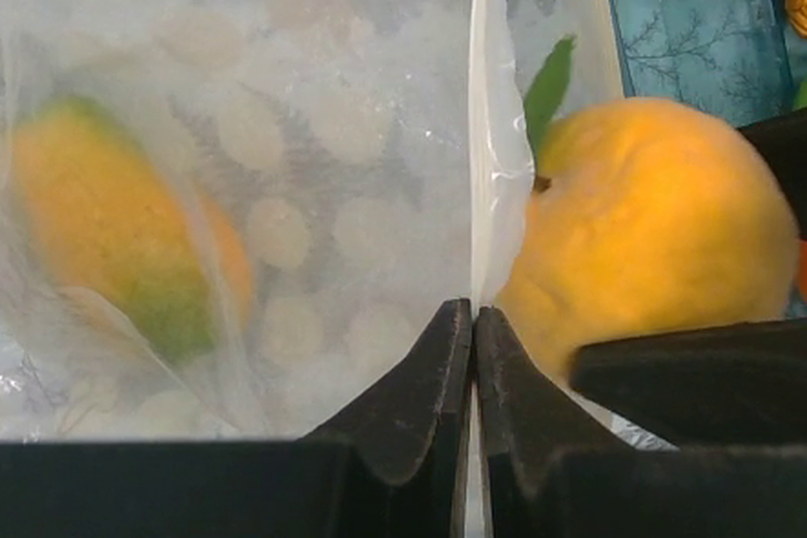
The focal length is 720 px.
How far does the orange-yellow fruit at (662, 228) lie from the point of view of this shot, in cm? The orange-yellow fruit at (662, 228) sits about 14.9 centimetres away.
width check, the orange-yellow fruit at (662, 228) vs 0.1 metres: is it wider No
